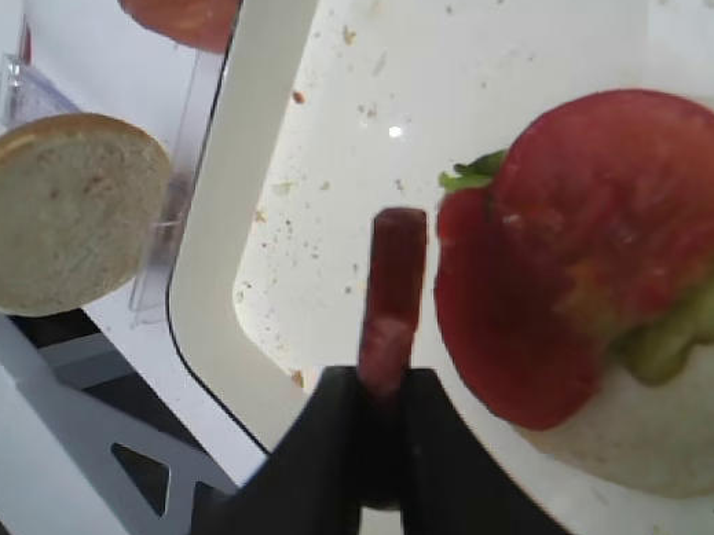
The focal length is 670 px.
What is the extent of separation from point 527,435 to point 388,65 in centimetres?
11.6

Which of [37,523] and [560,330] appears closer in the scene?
[560,330]

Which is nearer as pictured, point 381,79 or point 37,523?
point 381,79

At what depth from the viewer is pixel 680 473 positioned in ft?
0.509

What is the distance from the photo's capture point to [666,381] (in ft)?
0.504

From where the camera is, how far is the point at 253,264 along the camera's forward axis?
0.856ft

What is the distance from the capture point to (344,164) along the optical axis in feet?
0.734

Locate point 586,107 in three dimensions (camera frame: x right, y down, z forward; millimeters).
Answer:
(49, -34, 142)

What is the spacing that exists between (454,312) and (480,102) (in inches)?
2.39

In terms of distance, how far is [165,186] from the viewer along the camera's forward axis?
10.60 inches

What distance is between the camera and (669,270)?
140 mm

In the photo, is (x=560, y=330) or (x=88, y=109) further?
(x=88, y=109)

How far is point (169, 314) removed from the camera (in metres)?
0.259

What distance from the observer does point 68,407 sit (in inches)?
15.15

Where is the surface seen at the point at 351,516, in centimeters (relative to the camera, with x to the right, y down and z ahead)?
(-0.1, 3.8, 10.6)

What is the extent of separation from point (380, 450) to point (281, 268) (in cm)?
14.8

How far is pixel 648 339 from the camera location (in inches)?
5.93

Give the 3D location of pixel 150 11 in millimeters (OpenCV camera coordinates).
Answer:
(-69, -85, 224)

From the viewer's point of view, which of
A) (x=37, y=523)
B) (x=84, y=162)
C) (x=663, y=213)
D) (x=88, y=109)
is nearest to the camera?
(x=663, y=213)

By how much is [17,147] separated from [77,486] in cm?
24.2

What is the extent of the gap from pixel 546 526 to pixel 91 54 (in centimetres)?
30.5

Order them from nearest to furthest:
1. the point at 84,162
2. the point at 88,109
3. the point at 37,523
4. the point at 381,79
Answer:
1. the point at 381,79
2. the point at 84,162
3. the point at 88,109
4. the point at 37,523

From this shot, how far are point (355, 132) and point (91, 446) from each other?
27.3 centimetres
